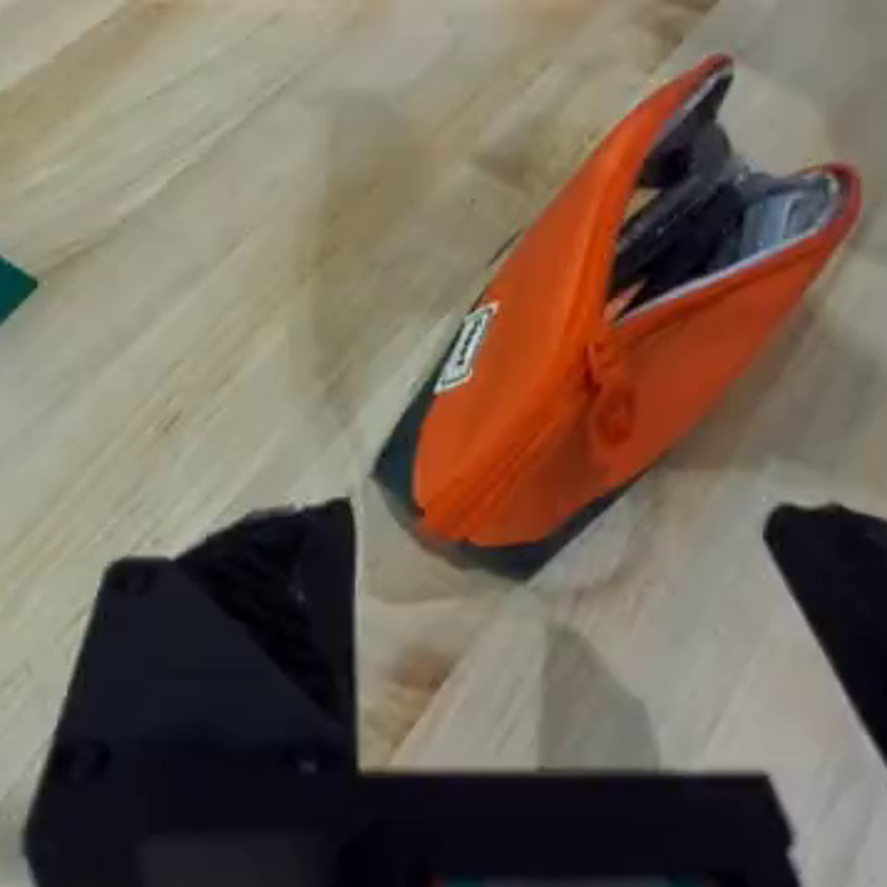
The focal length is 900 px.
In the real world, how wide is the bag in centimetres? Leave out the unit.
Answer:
9.7
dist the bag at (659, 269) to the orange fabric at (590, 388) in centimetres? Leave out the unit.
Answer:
12.1
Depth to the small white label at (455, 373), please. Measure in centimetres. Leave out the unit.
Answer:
33.8
